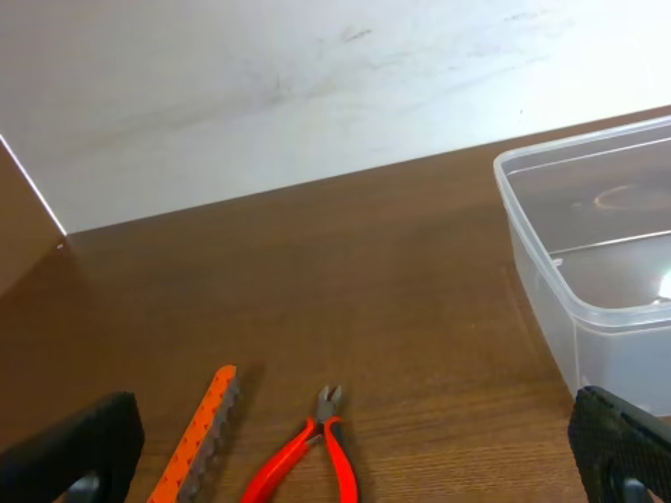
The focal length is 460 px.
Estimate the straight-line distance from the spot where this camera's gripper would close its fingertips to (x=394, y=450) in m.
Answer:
0.206

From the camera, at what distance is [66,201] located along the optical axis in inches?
28.11

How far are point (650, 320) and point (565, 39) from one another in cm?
44.3

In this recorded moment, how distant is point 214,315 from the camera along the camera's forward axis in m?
0.450

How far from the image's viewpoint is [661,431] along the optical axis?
6.9 centimetres

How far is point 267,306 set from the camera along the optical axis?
1.437 feet

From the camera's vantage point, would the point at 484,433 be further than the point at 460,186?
No

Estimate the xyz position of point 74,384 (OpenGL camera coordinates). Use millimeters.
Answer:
(-236, -121, -422)

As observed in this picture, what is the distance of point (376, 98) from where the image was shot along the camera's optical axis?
0.578 meters

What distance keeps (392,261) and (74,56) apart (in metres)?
0.488

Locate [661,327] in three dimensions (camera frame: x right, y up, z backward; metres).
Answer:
(0.151, -0.035, -0.201)

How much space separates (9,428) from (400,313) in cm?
34.8

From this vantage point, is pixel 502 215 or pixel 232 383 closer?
pixel 232 383

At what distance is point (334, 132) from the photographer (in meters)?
0.610

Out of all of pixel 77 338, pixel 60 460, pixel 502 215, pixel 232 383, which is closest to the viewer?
pixel 60 460

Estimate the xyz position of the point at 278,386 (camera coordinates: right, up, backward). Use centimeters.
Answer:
(-4.3, -10.3, -34.9)

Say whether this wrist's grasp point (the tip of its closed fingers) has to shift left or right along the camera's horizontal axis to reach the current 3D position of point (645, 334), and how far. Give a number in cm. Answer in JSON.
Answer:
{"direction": "right", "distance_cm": 14.2}

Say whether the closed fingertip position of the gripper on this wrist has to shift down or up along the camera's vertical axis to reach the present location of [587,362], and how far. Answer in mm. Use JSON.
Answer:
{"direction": "down", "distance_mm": 24}

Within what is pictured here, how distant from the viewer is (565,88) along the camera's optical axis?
0.546 metres

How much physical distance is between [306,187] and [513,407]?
435 mm

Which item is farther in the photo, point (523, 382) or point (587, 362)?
point (523, 382)

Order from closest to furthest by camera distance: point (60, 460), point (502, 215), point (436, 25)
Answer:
1. point (60, 460)
2. point (502, 215)
3. point (436, 25)

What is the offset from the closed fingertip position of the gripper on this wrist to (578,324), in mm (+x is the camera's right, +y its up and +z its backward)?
(113, -1, -117)

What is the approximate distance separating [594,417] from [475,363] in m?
0.239

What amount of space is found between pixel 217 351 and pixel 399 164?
0.354 metres

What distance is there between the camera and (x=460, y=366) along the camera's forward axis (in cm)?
31.4

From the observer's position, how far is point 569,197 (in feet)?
1.140
